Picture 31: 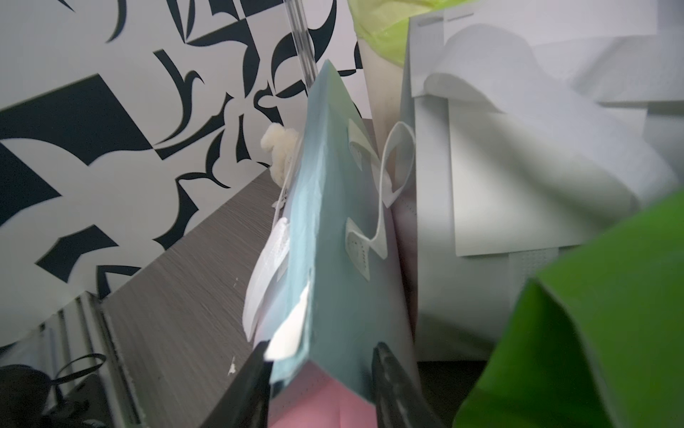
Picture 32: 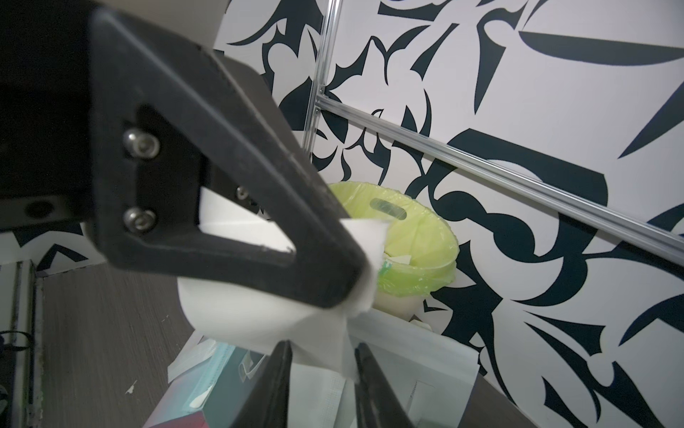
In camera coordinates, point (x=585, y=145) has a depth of 0.405 m.
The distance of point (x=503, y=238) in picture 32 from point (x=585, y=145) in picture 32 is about 0.203 m.
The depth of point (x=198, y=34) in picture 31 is 0.497 m.
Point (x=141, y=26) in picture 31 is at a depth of 0.432 m.
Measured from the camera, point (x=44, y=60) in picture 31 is 0.364 m away.
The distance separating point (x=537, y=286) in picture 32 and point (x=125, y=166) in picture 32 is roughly 0.665 m.
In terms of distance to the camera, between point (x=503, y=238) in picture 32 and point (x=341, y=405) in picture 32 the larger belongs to point (x=503, y=238) in picture 32.
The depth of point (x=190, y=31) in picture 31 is 0.485 m.
